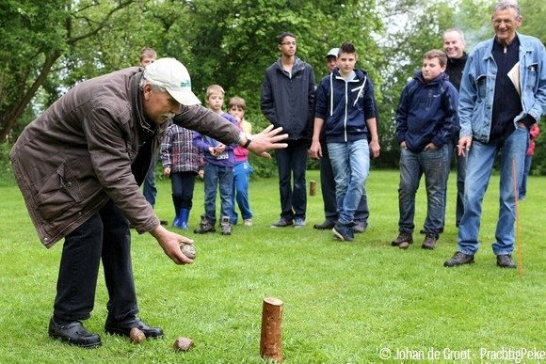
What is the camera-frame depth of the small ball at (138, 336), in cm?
403.5
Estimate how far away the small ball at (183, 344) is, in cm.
386.3
